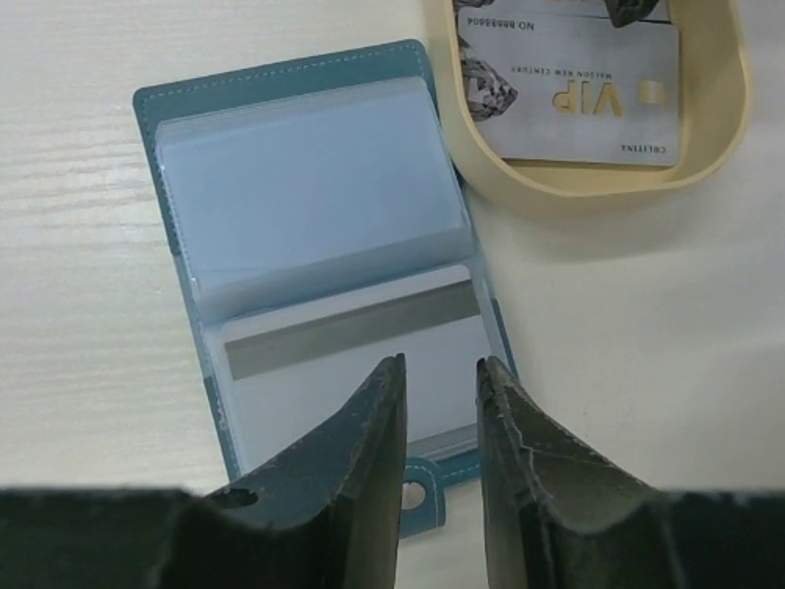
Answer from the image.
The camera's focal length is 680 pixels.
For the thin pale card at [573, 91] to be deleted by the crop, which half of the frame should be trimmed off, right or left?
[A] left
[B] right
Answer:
B
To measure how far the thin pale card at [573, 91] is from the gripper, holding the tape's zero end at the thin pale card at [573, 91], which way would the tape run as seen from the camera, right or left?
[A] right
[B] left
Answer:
B
